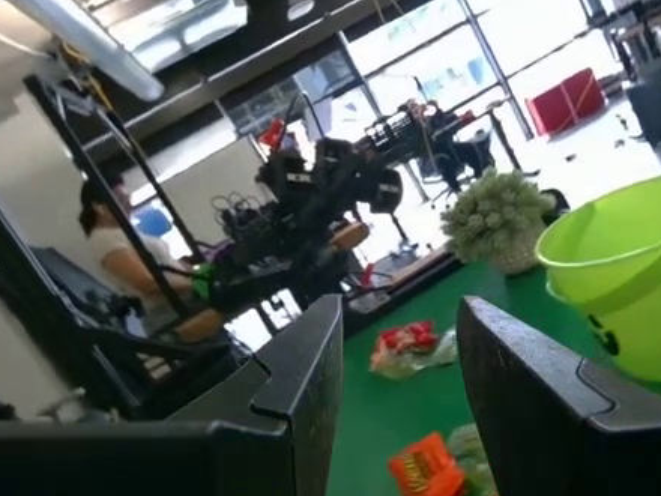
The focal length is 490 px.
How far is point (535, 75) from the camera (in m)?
4.26
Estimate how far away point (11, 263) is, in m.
0.66
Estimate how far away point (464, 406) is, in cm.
45.9
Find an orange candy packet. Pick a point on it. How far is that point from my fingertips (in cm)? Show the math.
Where the fingertips would meet: pixel (411, 322), depth: about 10.9 cm
Orange candy packet: pixel (430, 477), depth: about 37.6 cm
Forward = object depth - fingertip depth = 37.6 - 10.9 = 26.7 cm
Right of the fingertips: about 4.1 cm
Down from the fingertips: about 16.5 cm
Total distance = sqrt(forward^2 + right^2 + down^2) = sqrt(26.7^2 + 4.1^2 + 16.5^2) = 31.7 cm
